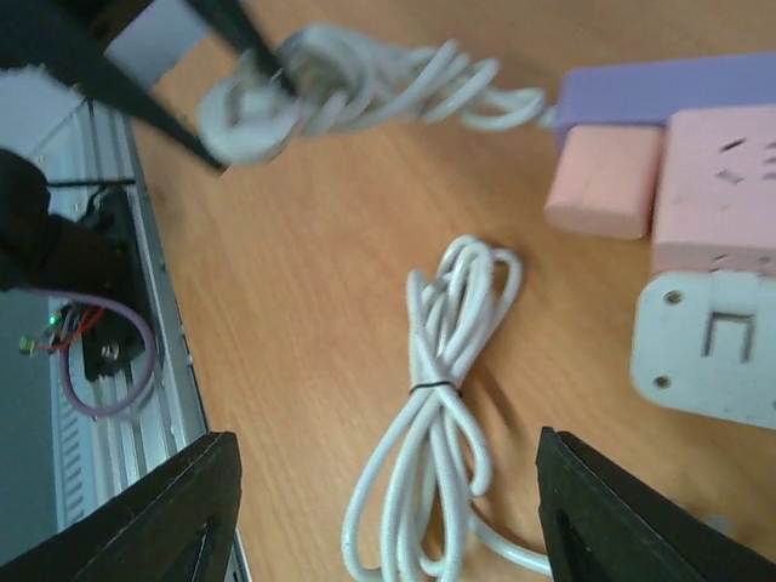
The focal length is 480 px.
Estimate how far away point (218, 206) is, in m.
0.409
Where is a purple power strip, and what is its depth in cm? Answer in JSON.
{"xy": [639, 93], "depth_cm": 21.3}
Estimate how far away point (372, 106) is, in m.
0.212
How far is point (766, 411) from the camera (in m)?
0.176
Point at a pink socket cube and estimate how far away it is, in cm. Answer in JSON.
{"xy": [715, 205], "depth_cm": 17.3}
